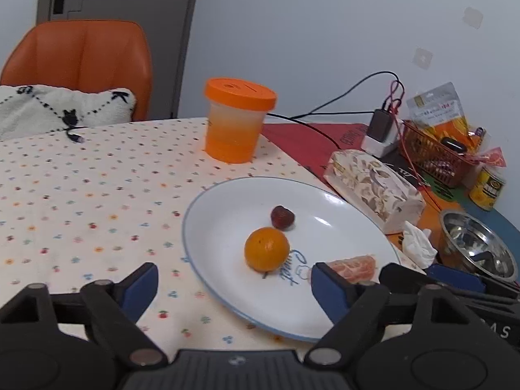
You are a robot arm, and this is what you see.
[request] the depth at the flower-dotted cloth at pixel (x=49, y=208)? Report lengths in centimeters. Roughly is fine.
[reply] 28
[request] Before I do anything, I need to know how wide the small round orange fruit at pixel (x=267, y=246) is. Report lengths in centimeters. Roughly is fine.
[reply] 4
[request] which one closer to camera, the dark red wrinkled fruit at pixel (x=283, y=218) or the small round orange fruit at pixel (x=267, y=246)?
[reply] small round orange fruit
[request] Distance of the small round orange fruit at pixel (x=267, y=246) relative to the steel bowl at pixel (x=488, y=255)? Report lengths in centimeters. Roughly is fine.
[reply] 35
[request] How far is the dark red wrinkled fruit at pixel (x=283, y=218) from the flower-dotted cloth at pixel (x=49, y=208)? Report lengths in centimeters. Roughly is fine.
[reply] 25
